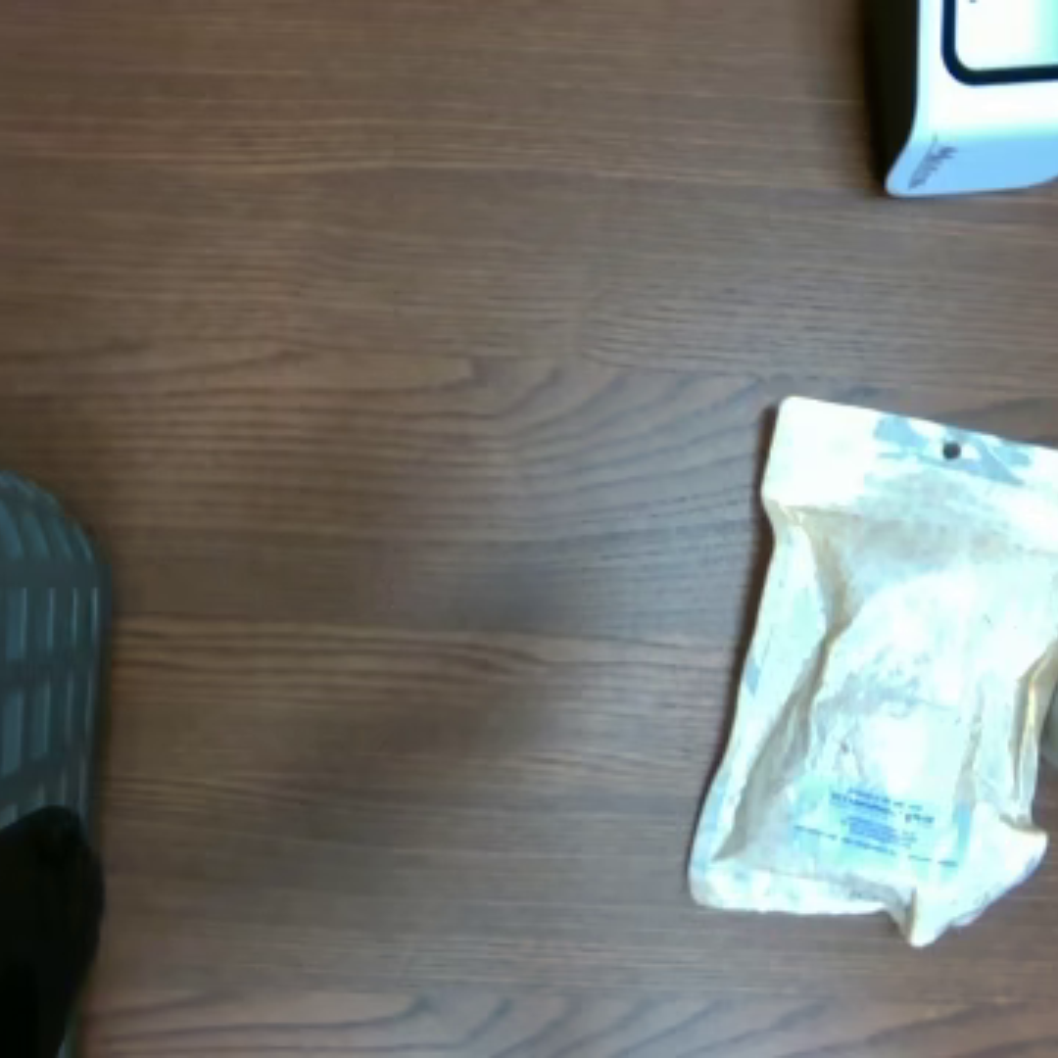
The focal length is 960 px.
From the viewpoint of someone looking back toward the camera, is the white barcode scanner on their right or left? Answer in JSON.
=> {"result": "left"}
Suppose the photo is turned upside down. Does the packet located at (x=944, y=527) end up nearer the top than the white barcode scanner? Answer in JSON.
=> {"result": "yes"}
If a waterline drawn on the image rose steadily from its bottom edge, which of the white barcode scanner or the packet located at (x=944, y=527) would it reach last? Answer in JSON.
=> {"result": "the white barcode scanner"}
